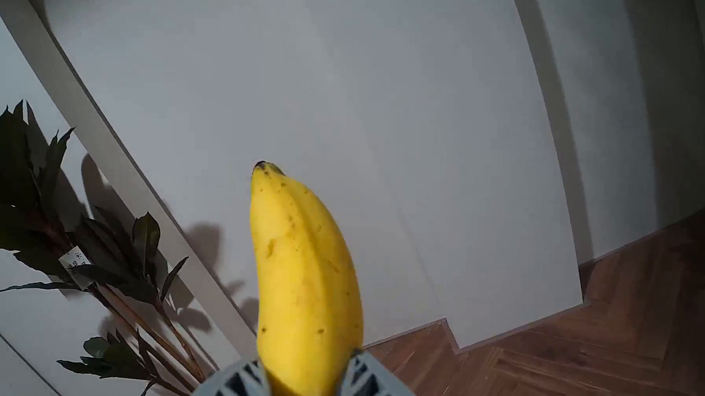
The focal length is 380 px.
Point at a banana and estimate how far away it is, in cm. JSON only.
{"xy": [310, 333], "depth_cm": 11.0}
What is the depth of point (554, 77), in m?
1.142
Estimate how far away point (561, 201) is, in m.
1.147
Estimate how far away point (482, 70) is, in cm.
99.1
